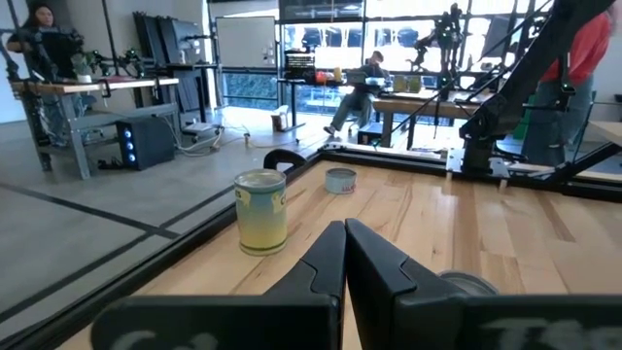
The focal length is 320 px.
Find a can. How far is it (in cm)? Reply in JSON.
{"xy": [259, 184], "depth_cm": 39.5}
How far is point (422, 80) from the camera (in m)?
2.274
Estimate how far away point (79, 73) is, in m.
2.780
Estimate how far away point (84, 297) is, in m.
0.319
